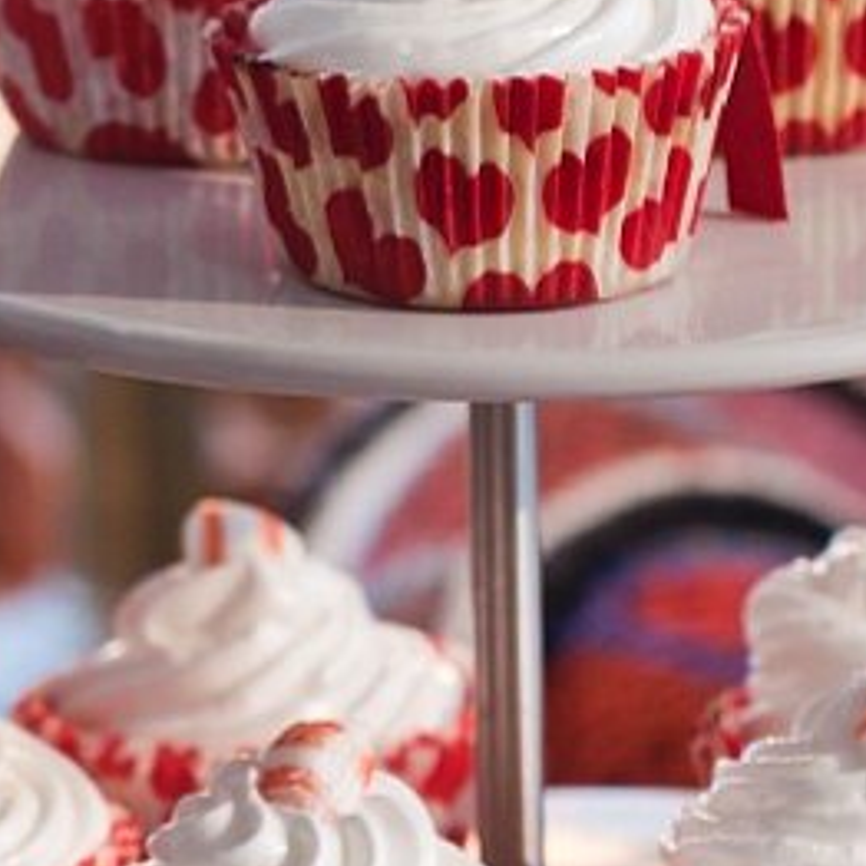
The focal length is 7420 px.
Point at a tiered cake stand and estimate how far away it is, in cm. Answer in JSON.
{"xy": [256, 325], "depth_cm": 105.3}
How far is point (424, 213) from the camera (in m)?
1.059
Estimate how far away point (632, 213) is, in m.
1.065
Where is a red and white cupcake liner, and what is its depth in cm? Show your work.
Pixel: (484, 176)
Endpoints: (259, 183), (708, 166)
Apparent size = √((708 - 259)² + (183 - 166)²) = 449 px
Physical size ≈ 6.4 cm
Depth = focal length × physical size / apparent size = 7420 × 6.4 / 449 = 105.8 cm
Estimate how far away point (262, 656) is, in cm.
120.3
